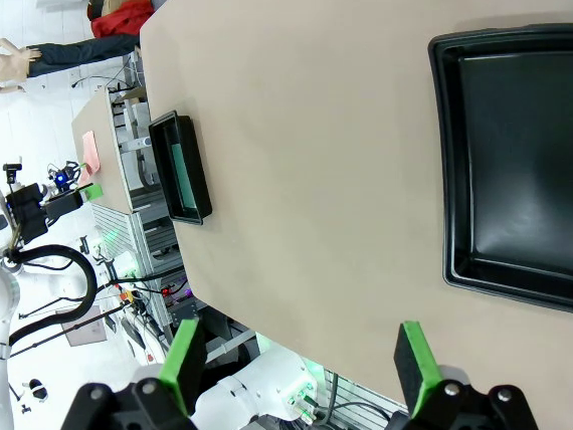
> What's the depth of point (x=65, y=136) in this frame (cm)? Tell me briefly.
I'd say 267 cm.
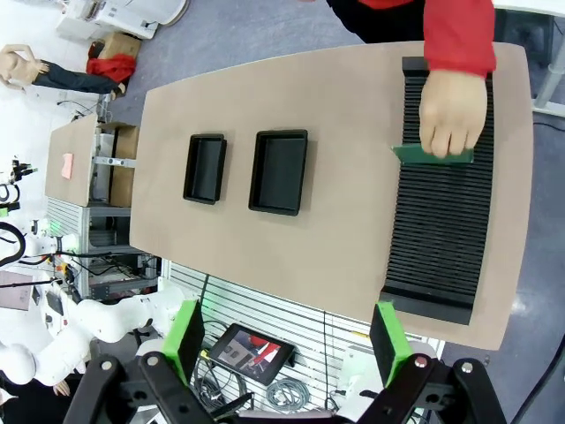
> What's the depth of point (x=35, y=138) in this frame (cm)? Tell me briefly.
I'd say 254 cm.
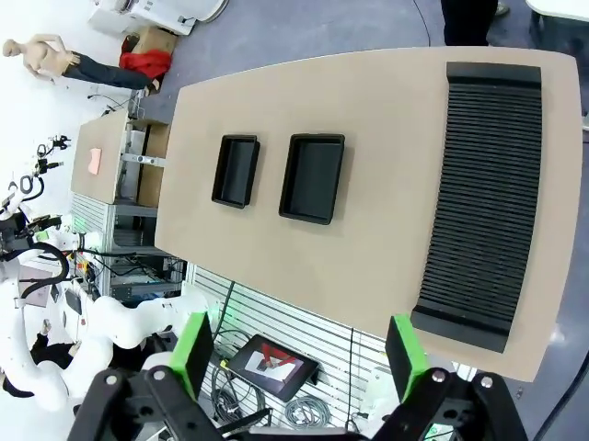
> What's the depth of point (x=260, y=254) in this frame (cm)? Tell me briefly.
I'd say 81 cm.
